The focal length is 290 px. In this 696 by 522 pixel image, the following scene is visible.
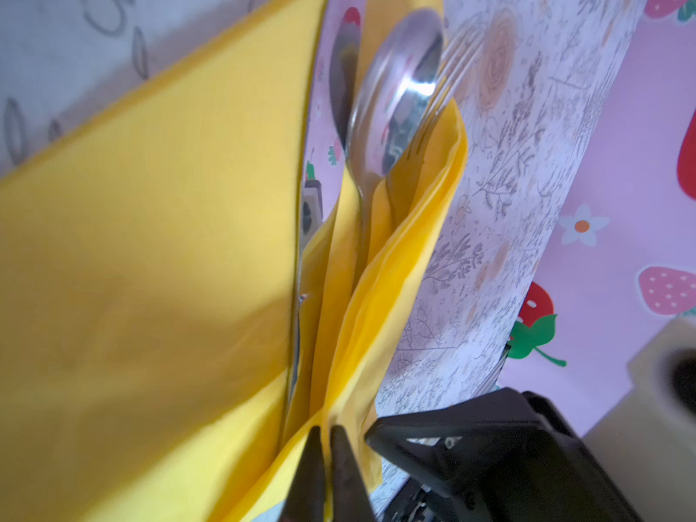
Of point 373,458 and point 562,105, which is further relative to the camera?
point 562,105

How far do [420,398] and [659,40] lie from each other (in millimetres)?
527

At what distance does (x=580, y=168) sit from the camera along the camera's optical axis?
48.2 cm

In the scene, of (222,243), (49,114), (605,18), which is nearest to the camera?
(49,114)

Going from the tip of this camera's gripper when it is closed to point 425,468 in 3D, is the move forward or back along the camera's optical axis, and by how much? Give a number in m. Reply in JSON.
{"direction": "forward", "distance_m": 0.053}

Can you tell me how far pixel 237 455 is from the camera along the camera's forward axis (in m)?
0.10

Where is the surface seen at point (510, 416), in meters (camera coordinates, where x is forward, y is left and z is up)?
(0.139, -0.075, -0.068)

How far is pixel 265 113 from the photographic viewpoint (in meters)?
0.07

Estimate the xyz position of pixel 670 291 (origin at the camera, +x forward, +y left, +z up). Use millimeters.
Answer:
(443, -452, -41)

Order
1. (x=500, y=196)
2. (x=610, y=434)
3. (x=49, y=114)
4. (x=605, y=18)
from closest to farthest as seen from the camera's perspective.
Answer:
(x=49, y=114), (x=610, y=434), (x=500, y=196), (x=605, y=18)

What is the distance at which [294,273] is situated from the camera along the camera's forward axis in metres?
0.09

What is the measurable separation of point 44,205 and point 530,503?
19.6 cm

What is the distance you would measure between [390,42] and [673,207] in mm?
554

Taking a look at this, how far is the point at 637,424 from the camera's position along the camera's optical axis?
12.0 cm

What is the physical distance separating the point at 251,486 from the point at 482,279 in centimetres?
23.8

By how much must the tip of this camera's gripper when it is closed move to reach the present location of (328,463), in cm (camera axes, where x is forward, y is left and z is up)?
(-1.6, -0.2, 0.4)

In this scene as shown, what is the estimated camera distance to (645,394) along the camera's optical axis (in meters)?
0.10

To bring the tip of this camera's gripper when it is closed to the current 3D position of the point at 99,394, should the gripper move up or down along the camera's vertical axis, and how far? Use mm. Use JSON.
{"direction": "up", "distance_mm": 27}

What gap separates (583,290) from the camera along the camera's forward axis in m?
0.51

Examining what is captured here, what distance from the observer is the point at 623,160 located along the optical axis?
1.484 ft

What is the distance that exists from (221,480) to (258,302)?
6.6 cm

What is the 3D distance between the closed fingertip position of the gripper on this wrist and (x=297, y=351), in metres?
0.03

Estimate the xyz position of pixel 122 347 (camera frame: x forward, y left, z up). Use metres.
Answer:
(0.061, 0.050, -0.018)

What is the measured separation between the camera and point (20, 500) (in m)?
0.05

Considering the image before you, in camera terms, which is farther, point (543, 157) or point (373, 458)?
point (543, 157)

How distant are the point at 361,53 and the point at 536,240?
0.40m

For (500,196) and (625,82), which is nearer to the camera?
(500,196)
